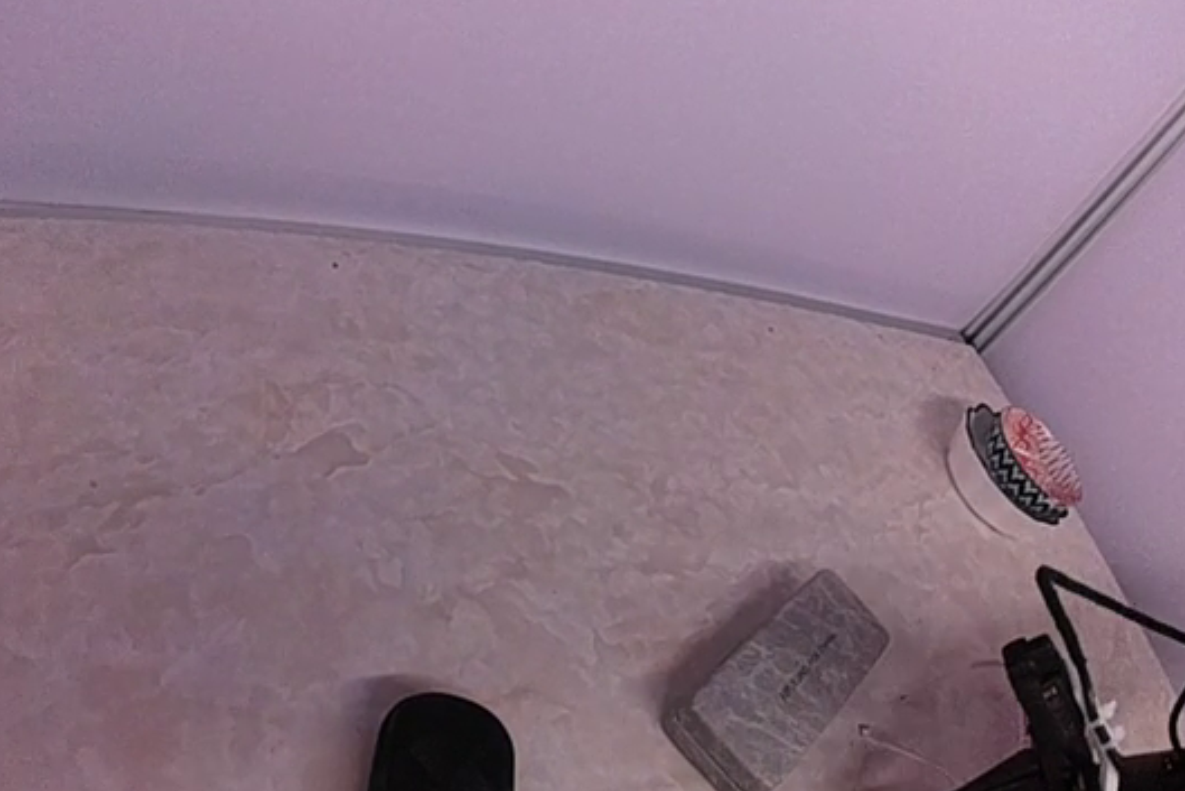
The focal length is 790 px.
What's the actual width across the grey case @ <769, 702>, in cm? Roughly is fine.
7 centimeters
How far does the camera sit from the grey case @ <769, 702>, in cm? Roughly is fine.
41 centimeters
